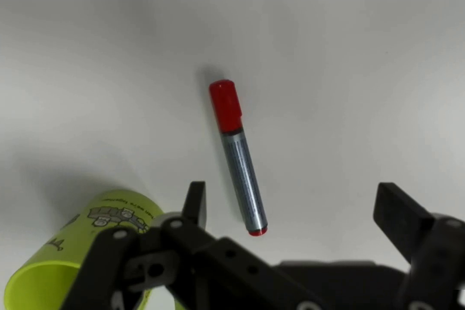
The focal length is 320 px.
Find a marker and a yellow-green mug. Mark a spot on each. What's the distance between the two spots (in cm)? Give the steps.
Marker: pixel (221, 88), depth ≈ 22.2 cm
Yellow-green mug: pixel (39, 283), depth ≈ 22.7 cm
Difference in the image plane ≈ 19.0 cm
Depth difference = 22.7 - 22.2 = 0.5 cm
Distance = sqrt(difference in the image plane^2 + depth difference^2) = sqrt(19.0^2 + 0.5^2) = 19.0 cm
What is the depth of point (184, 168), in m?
0.263
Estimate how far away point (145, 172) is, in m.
0.266
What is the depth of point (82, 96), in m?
0.248
